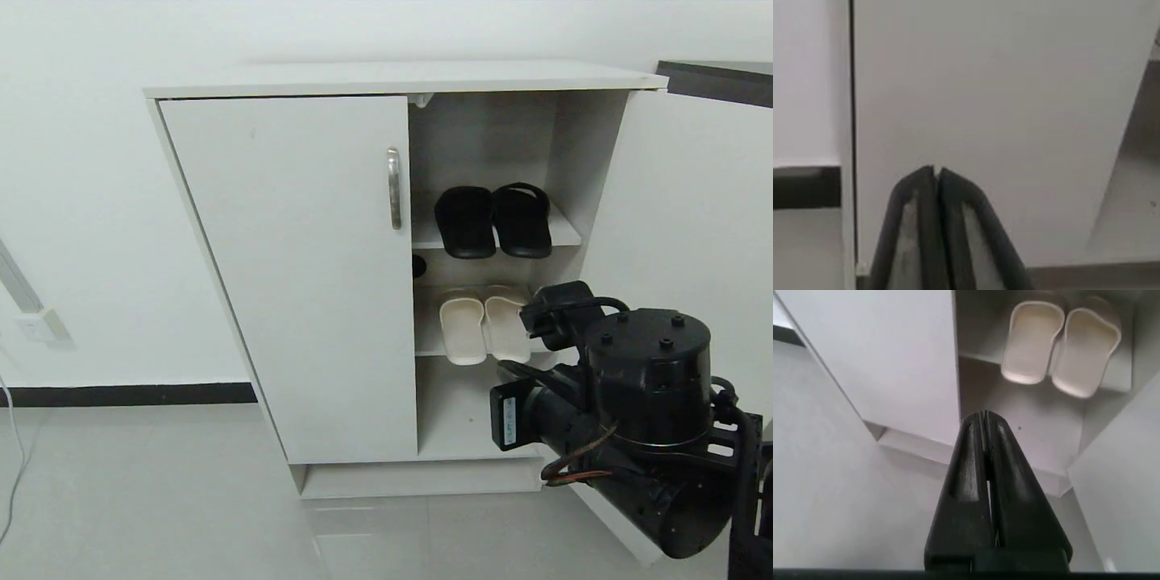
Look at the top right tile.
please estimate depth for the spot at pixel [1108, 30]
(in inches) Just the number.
23.4
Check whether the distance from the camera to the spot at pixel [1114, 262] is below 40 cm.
no
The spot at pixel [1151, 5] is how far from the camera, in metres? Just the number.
0.590
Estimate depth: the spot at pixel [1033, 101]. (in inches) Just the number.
24.5
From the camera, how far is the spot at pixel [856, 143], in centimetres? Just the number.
59.1
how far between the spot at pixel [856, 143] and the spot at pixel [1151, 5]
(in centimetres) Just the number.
28.8
